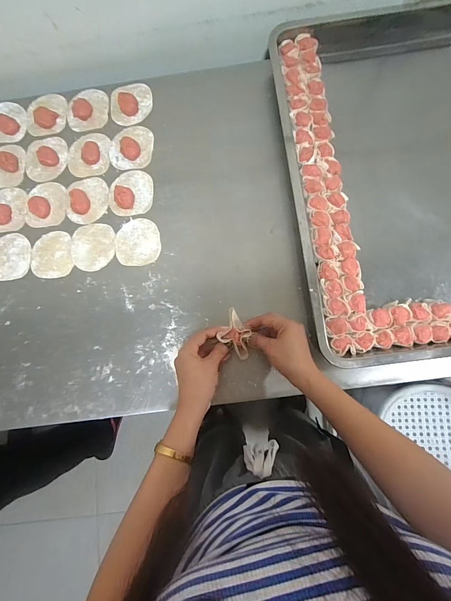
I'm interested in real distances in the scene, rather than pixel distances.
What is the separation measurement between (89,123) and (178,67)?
0.677 feet

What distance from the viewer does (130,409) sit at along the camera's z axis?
0.50 metres

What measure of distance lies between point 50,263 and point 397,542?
585mm

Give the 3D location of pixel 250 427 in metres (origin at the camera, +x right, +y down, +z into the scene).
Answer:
(0.092, 0.478, 1.194)

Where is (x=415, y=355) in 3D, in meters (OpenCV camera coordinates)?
(0.269, 0.078, 0.449)

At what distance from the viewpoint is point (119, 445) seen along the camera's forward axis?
1269 mm

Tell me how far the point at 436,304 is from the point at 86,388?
1.825 ft

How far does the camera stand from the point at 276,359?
1.402ft

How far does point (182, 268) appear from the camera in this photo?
538 millimetres

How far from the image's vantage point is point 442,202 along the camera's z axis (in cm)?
56.7

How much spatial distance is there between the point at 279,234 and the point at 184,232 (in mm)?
163

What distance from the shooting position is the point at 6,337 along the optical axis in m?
0.53

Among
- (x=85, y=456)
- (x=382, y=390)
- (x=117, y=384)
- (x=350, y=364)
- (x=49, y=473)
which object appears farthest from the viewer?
(x=85, y=456)

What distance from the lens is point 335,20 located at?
58.2cm

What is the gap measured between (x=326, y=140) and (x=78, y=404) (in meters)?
0.59

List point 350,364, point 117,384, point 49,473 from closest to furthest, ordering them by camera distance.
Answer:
point 350,364 → point 117,384 → point 49,473

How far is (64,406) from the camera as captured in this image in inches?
20.07

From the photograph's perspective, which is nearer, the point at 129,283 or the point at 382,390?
the point at 129,283

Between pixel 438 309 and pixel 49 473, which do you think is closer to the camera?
pixel 438 309

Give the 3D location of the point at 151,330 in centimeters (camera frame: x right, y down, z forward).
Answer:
(-12.2, 5.0, 52.4)

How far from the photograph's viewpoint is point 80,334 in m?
0.53

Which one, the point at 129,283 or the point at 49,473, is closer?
the point at 129,283

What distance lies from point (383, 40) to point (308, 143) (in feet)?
1.21
